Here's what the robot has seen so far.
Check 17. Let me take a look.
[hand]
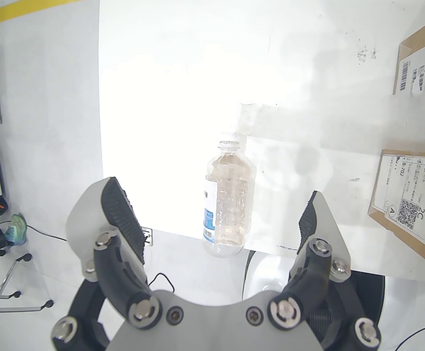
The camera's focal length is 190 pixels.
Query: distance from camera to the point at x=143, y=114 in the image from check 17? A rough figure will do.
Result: approximately 13 inches
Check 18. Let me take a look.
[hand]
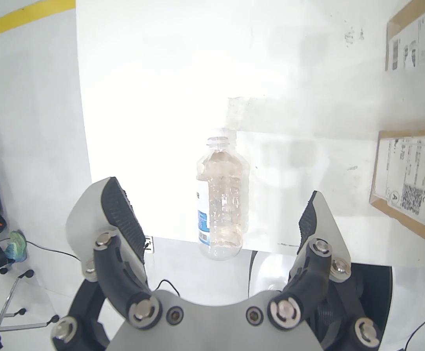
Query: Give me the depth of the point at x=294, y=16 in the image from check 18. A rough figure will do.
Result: approximately 9 inches
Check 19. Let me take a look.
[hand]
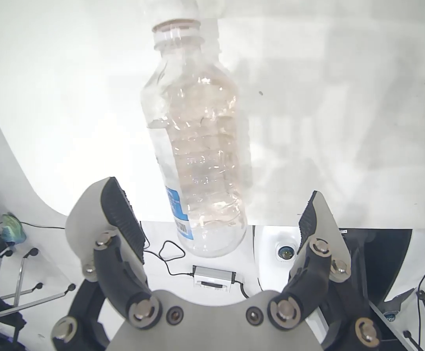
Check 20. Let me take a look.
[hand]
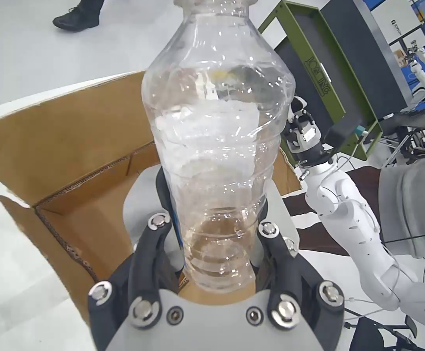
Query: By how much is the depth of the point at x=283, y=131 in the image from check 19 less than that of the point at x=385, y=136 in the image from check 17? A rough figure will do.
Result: 3 inches
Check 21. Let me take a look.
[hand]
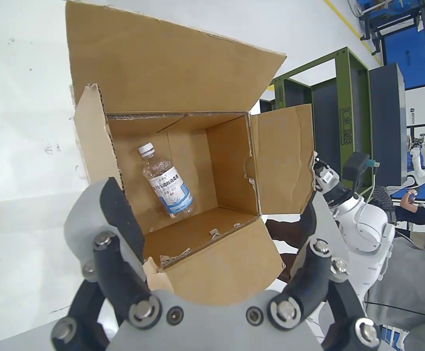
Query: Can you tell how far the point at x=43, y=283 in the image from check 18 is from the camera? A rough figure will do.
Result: approximately 55 inches
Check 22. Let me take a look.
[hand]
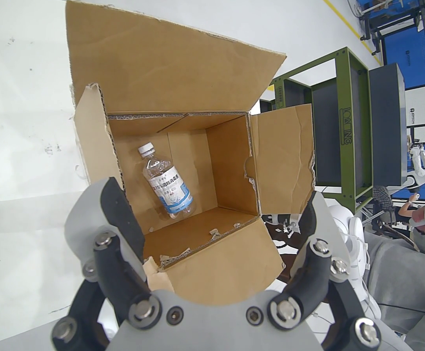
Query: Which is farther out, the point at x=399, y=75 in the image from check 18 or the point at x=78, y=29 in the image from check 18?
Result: the point at x=78, y=29 in the image from check 18
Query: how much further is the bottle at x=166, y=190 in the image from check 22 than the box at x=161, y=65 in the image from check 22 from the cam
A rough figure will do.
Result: approximately 5 inches
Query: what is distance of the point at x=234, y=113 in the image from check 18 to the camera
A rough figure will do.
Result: approximately 11 inches
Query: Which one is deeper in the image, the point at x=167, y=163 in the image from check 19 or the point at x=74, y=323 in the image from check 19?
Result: the point at x=167, y=163 in the image from check 19
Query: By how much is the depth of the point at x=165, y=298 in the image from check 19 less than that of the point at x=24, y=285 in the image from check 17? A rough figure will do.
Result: 58 inches
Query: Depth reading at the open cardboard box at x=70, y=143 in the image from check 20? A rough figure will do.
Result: approximately 9 inches
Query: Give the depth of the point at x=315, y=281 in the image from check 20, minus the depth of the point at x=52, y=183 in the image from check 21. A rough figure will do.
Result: -10 inches
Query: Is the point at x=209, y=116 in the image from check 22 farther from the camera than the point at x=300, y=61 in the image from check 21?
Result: no
